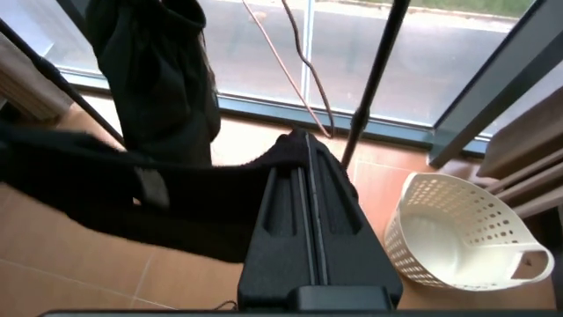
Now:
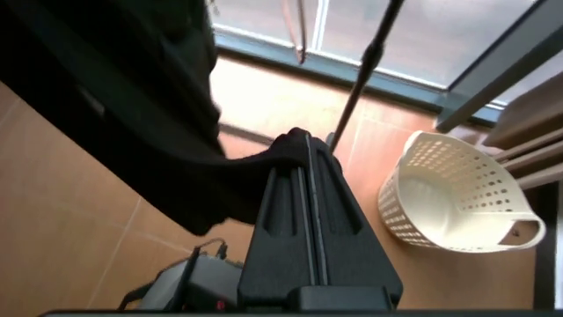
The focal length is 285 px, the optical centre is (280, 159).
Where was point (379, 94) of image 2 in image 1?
[371, 138]
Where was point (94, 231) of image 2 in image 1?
[100, 303]
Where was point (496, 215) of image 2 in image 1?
[503, 247]
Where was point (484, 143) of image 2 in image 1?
[478, 174]
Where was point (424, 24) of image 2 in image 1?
[402, 73]
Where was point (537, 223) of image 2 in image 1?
[544, 253]
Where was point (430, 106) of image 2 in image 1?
[420, 144]
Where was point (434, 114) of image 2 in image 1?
[425, 151]
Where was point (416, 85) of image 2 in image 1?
[404, 126]
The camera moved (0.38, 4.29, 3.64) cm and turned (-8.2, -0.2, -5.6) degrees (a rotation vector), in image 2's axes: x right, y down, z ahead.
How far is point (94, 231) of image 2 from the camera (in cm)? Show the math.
Same point in image 1: (100, 303)
Lens distortion: small
With the camera's turn undone = (100, 303) rotated by (8.2, 0.2, 5.6) degrees = (101, 238)
Parallax in x = 101 − 94 = 7 px, too small to triangulate
Depth ≈ 115.2 cm
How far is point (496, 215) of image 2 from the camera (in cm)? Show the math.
Same point in image 1: (503, 247)
Lens distortion: small
With the camera's turn undone = (503, 247) rotated by (8.2, 0.2, 5.6) degrees = (489, 224)
Parallax in y = 224 − 215 = 9 px, too small to triangulate
Depth ≈ 94.5 cm
